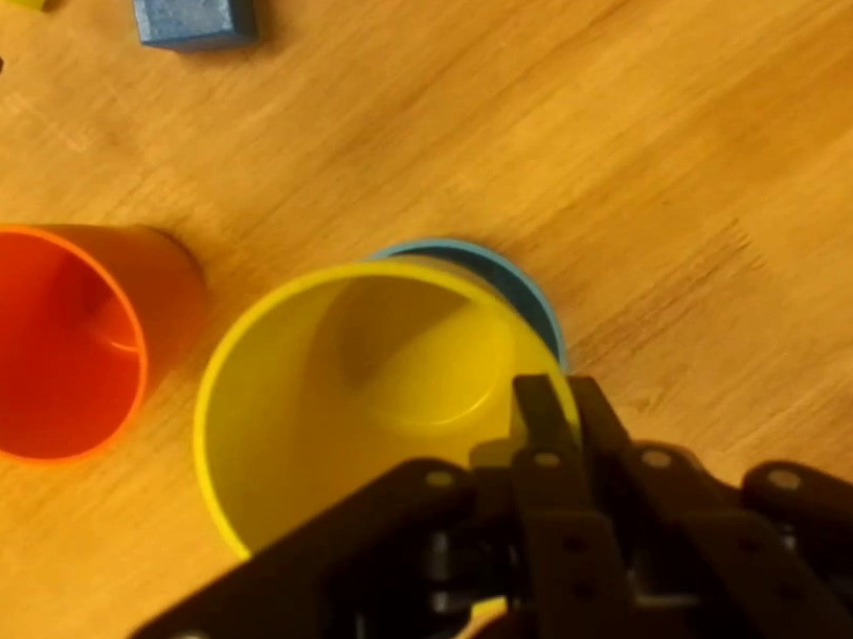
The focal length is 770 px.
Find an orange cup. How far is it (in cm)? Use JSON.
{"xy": [55, 321], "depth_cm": 31.0}
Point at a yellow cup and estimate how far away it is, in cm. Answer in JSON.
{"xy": [357, 381], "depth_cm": 23.1}
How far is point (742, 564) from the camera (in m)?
0.094
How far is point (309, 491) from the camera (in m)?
0.189
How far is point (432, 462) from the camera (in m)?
0.123
